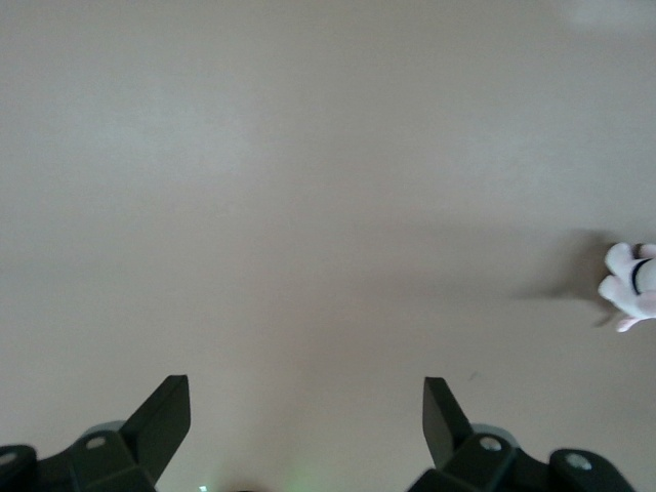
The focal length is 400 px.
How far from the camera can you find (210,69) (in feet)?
1.91

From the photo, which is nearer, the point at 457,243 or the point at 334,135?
the point at 334,135

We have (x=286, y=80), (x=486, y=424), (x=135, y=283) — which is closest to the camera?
(x=286, y=80)

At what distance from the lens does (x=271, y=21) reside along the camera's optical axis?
57.4cm

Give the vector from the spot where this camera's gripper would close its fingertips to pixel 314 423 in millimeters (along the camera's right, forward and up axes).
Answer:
(-20, 533, -243)

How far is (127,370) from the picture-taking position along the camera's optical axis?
66.6 cm

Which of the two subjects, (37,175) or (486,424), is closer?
(37,175)

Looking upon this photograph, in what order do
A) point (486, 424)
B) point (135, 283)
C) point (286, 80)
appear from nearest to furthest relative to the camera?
1. point (286, 80)
2. point (135, 283)
3. point (486, 424)

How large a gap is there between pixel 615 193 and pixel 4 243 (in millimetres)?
980

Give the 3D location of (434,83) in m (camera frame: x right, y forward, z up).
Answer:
(0.156, 0.599, 0.253)

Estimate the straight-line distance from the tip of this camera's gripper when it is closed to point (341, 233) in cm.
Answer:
48.1

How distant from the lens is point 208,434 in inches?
27.36

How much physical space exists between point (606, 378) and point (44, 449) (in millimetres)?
998

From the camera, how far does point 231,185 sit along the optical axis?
24.22 inches

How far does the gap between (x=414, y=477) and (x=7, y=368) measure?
72.9 centimetres

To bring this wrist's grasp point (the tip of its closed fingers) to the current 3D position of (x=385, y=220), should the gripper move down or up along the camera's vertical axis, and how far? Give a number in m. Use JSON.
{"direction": "up", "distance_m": 0.109}

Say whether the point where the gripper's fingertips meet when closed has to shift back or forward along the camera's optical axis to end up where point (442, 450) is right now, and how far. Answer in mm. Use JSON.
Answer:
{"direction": "back", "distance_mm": 40}

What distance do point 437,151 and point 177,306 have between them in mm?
485

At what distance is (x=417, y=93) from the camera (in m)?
0.60

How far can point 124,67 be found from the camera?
0.58 m

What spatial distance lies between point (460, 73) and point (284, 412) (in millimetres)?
625

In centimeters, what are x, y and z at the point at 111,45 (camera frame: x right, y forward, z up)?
(-31.9, 57.1, 29.7)

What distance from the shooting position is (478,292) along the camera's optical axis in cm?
66.3

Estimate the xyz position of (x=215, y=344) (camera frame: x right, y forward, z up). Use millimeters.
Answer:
(-193, 663, -158)

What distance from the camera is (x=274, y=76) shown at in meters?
0.59

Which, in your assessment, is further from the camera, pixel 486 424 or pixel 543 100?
pixel 486 424

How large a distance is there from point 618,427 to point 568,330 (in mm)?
223
